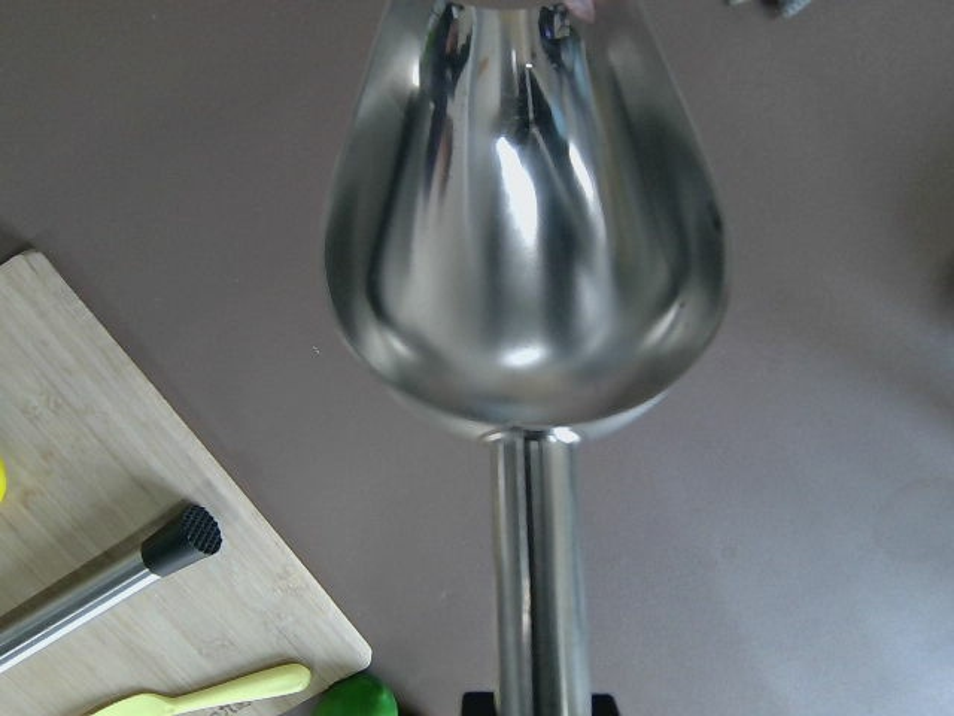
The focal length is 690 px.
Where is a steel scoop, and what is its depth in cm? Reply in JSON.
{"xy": [525, 260], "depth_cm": 11.8}
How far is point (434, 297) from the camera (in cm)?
12.1
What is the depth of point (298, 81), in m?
0.359
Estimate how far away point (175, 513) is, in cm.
41.4
